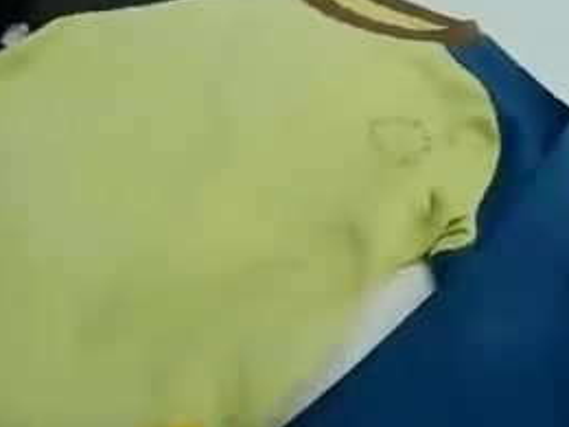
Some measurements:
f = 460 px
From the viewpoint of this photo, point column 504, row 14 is 0.32 meters away.
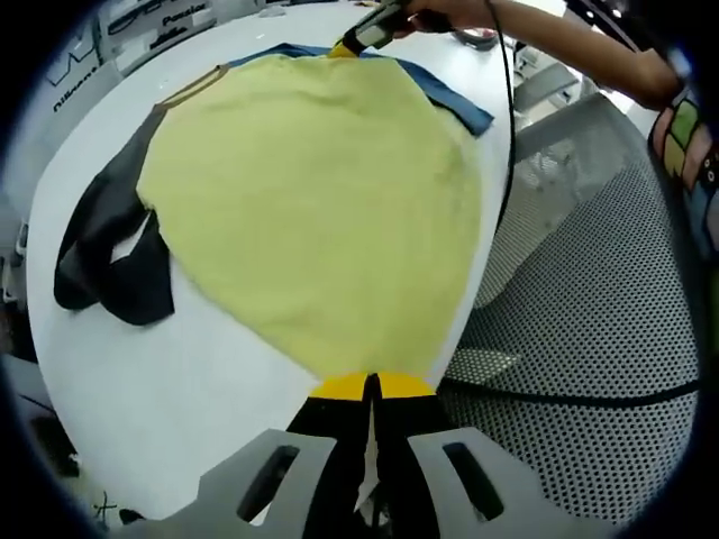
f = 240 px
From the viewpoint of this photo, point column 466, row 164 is 0.19 meters away.
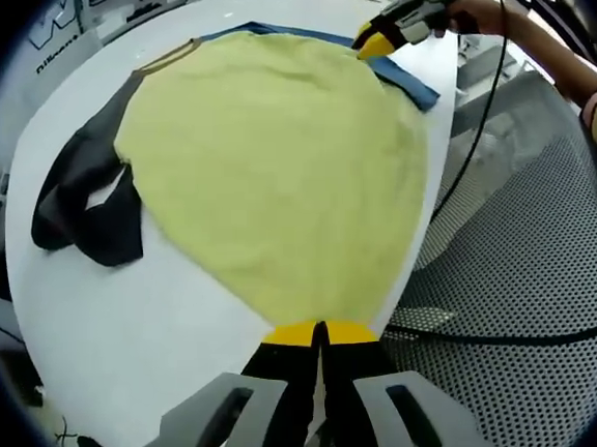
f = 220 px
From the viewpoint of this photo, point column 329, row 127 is 0.18 meters away.
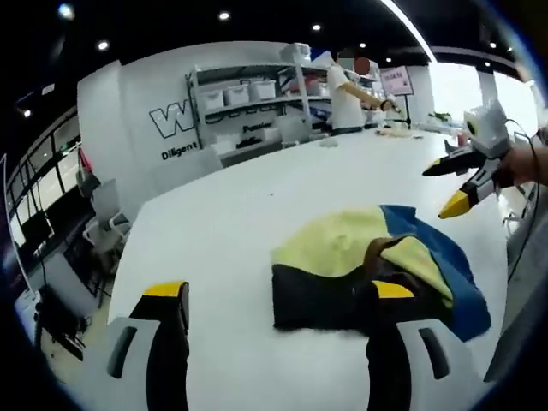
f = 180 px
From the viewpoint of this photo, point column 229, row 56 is 2.07 meters away.
